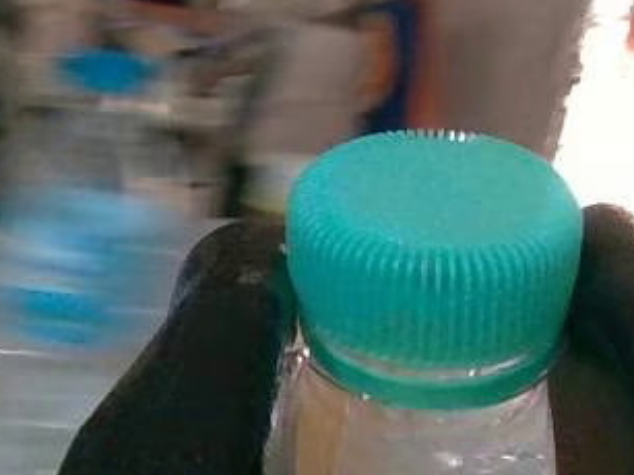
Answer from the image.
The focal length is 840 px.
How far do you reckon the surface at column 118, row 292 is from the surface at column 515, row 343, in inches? approx. 11.5 in
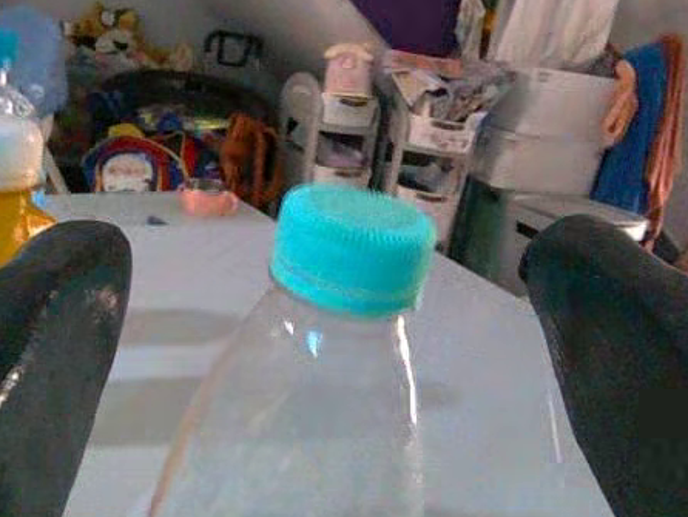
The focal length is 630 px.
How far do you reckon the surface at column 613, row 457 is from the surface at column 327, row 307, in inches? approx. 1.8 in
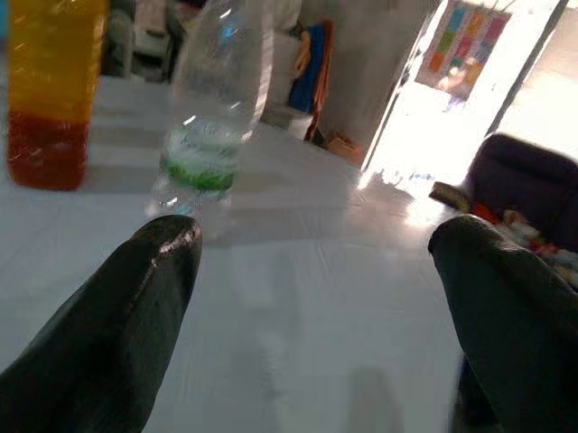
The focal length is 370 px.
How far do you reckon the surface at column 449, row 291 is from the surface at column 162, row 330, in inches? approx. 2.7 in
